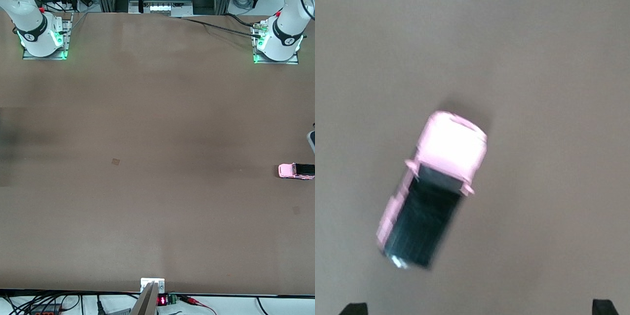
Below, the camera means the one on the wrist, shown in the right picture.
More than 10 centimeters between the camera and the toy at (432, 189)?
yes

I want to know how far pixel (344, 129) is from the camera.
~32.4 centimeters

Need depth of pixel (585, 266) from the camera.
~38.1 centimeters

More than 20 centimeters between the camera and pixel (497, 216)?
yes

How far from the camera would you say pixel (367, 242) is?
~34.8 centimeters

